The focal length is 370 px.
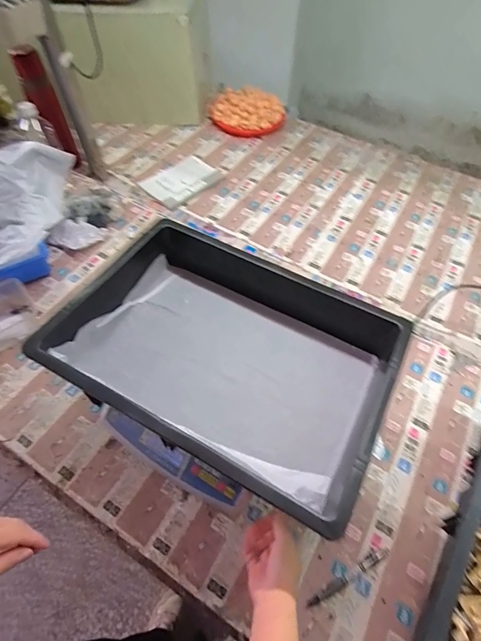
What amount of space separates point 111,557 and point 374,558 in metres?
1.016

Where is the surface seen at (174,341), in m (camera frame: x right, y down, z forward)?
(-0.110, 0.035, 0.620)

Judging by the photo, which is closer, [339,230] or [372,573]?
[372,573]

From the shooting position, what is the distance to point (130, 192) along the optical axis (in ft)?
3.375

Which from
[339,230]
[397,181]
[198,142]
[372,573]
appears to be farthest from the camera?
[198,142]

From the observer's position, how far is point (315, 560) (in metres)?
0.532

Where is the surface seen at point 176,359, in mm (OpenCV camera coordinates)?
(-103, 63, 598)

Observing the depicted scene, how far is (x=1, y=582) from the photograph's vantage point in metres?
1.174

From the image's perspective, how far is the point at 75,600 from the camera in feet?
3.751

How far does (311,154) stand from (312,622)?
3.723ft

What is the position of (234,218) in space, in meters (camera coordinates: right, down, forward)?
(-0.015, -0.265, 0.954)

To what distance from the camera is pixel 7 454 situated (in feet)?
2.085

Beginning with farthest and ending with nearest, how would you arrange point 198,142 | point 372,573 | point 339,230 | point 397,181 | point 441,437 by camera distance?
point 198,142 → point 397,181 → point 339,230 → point 441,437 → point 372,573

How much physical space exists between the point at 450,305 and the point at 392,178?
457 mm

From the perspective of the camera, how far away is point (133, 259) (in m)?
0.606

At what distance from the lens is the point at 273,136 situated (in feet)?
3.816

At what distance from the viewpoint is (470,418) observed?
2.179 feet

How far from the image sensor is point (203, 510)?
1.876 feet

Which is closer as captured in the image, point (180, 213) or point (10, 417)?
point (10, 417)

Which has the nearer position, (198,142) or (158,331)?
(158,331)

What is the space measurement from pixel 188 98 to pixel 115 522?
1159mm

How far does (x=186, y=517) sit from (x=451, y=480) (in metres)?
0.433

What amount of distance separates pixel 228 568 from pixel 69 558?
966mm
